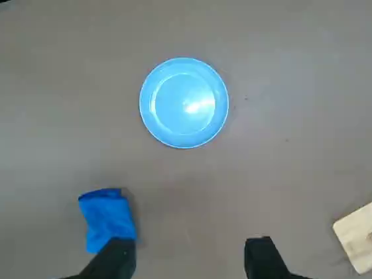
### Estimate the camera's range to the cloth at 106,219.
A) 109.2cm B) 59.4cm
B) 59.4cm

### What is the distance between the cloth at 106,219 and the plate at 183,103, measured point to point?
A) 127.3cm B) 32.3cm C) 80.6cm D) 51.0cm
B) 32.3cm

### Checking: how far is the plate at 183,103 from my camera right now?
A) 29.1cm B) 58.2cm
B) 58.2cm

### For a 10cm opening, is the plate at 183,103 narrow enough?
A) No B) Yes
A) No

